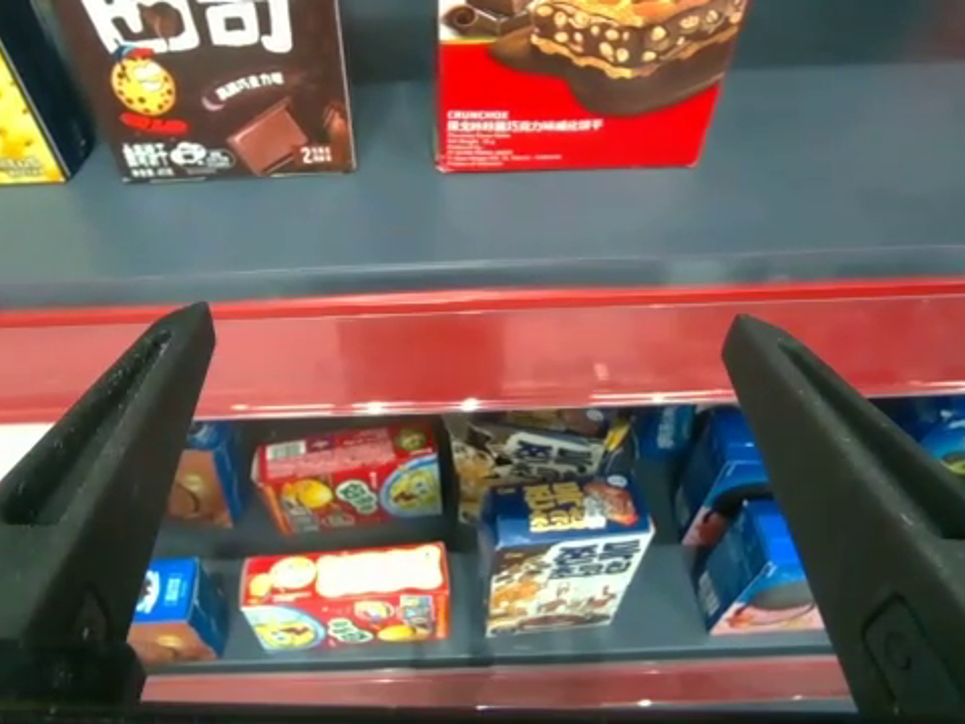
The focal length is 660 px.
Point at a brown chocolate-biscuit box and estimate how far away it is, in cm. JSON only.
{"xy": [212, 73], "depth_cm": 23.0}
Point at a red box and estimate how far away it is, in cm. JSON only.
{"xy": [580, 79], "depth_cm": 22.7}
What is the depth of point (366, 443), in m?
0.56
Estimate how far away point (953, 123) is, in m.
0.27
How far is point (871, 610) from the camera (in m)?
0.08
